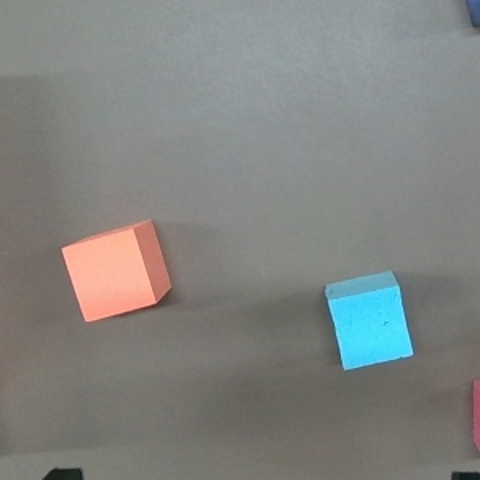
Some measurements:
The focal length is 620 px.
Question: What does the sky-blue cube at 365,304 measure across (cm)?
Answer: 5.6 centimeters

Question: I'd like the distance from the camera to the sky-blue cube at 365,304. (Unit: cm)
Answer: 48.9 centimeters

